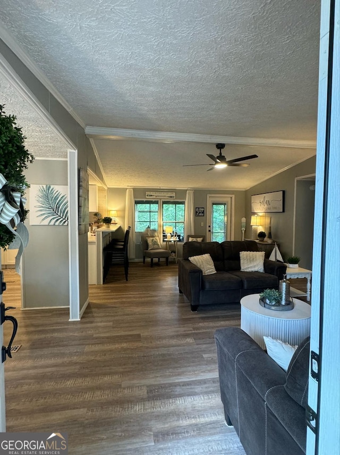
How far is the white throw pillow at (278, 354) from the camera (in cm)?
125.0
